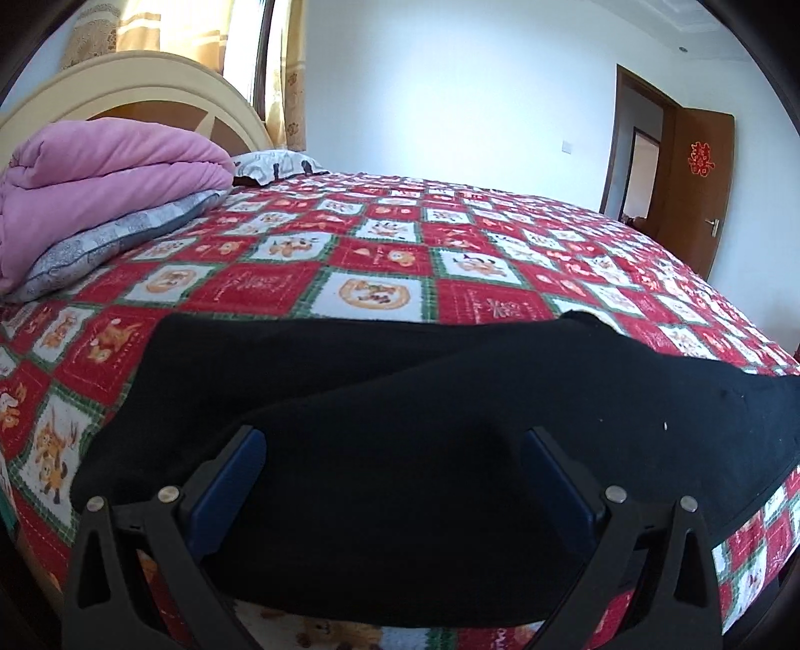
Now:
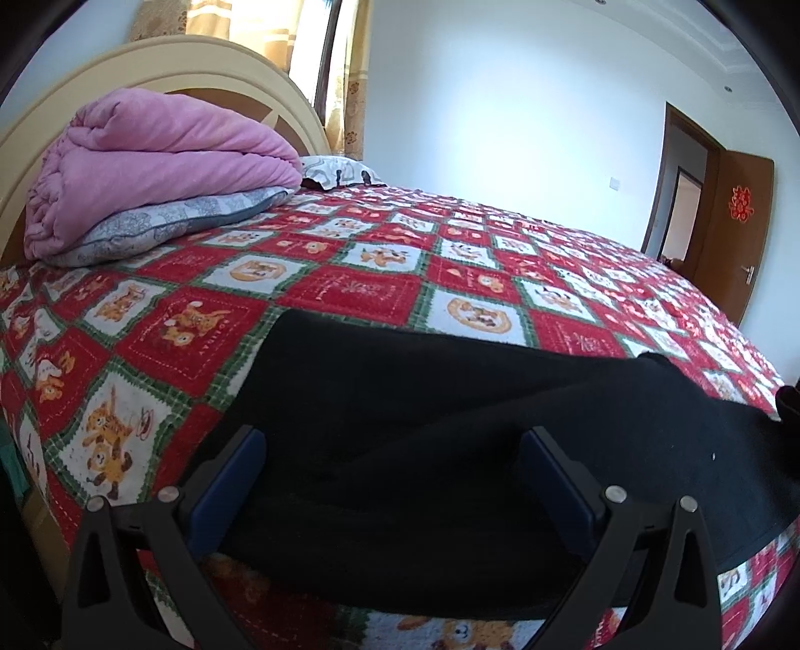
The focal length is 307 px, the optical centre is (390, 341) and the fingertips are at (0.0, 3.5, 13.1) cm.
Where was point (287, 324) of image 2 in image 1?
[164, 329]
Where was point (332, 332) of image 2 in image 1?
[199, 330]
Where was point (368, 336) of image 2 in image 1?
[230, 329]
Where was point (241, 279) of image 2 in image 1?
[154, 291]
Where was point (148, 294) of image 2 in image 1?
[79, 318]
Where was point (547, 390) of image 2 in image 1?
[414, 367]
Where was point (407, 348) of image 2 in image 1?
[260, 336]
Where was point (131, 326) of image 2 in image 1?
[66, 350]
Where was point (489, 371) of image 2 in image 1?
[340, 353]
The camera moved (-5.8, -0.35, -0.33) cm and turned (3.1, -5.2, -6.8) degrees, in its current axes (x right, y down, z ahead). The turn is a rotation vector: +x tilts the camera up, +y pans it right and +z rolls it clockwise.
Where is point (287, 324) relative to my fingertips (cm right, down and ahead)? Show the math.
Match in image 1: (164, 329)
Lens distortion: too large to triangulate
Estimated depth ~ 14.9 cm
Right of the camera ~ -5.2 cm
Down from the camera ~ -0.8 cm
Offset = (right, down, depth) - fingertips = (-5.2, -0.8, 14.9) - (0.0, 3.5, 13.1) = (-5.2, -4.3, 1.8) cm
Between the fingers? no
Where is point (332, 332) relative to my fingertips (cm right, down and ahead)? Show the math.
Match in image 1: (199, 330)
Lens distortion: too large to triangulate
Estimated depth ~ 14.9 cm
Right of the camera = (x - centre x) * depth / focal length = (332 - 390) * 14.9 / 307 = -2.8 cm
Down from the camera = (y - centre y) * depth / focal length = (332 - 341) * 14.9 / 307 = -0.4 cm
Offset = (right, down, depth) - fingertips = (-2.8, -0.4, 14.9) - (0.0, 3.5, 13.1) = (-2.8, -3.9, 1.8) cm
Between the fingers? no
